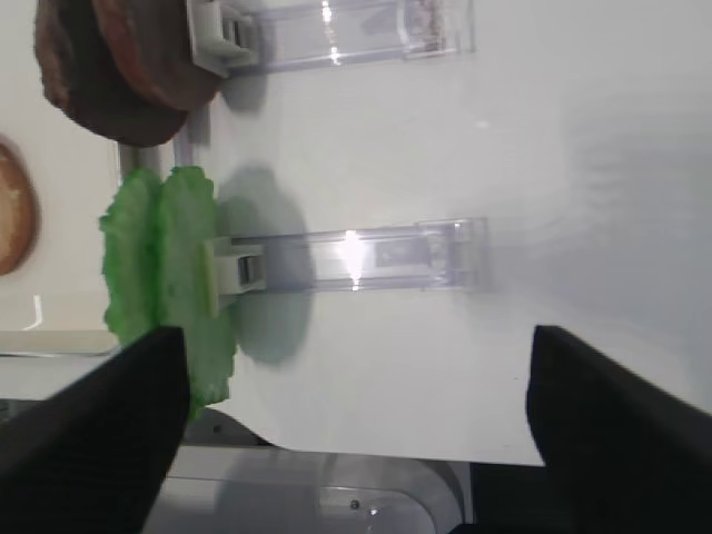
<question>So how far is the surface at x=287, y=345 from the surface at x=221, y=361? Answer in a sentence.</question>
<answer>Going straight from the surface at x=287, y=345 to the surface at x=221, y=361 covers 5.1 centimetres.</answer>
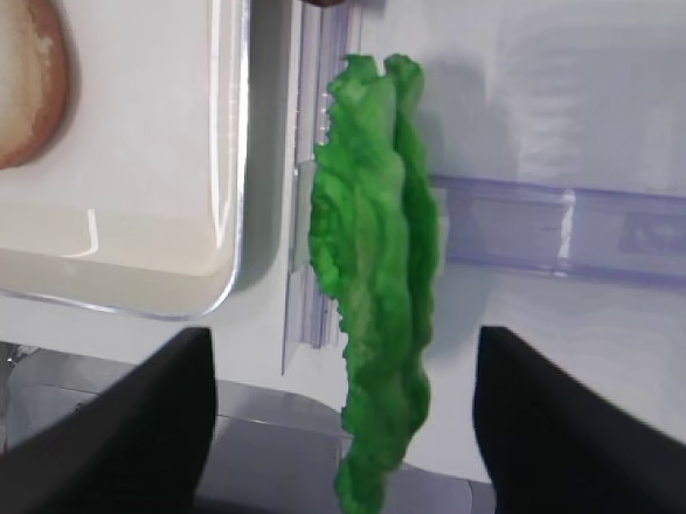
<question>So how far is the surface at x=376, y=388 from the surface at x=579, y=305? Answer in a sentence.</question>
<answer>Going straight from the surface at x=376, y=388 to the surface at x=579, y=305 covers 13.5 centimetres.</answer>
